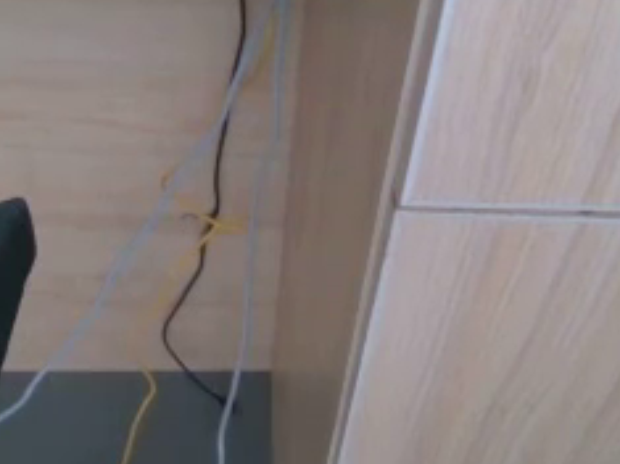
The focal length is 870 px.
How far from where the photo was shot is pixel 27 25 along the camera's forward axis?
928 millimetres

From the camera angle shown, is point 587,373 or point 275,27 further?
point 275,27

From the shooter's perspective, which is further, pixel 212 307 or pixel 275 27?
pixel 212 307

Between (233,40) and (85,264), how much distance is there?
411mm

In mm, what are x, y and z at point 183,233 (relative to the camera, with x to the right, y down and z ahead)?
(-165, 3, 1152)

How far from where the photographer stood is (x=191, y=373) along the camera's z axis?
4.405 feet

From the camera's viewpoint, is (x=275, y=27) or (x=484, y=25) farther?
(x=275, y=27)

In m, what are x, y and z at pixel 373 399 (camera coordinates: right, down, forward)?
(0.042, 0.109, 0.561)

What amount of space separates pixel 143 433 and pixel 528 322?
2.916 ft

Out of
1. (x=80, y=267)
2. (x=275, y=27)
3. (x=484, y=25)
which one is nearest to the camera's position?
(x=484, y=25)

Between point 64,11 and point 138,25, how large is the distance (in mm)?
77

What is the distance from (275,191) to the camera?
3.606 ft

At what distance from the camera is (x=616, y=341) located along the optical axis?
0.517 meters

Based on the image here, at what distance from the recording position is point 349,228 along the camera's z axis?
553 millimetres

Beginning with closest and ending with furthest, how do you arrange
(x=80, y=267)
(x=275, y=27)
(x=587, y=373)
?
(x=587, y=373) < (x=275, y=27) < (x=80, y=267)

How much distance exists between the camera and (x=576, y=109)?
403mm

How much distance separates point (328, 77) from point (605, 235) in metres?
0.282

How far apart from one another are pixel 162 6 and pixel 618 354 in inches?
23.84

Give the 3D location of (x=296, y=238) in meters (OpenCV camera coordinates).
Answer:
(-0.012, 0.008, 0.905)

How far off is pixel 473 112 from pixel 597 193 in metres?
0.083

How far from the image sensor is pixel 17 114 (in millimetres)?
1007

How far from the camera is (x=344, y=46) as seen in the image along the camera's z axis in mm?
593

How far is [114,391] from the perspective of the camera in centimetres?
131.8
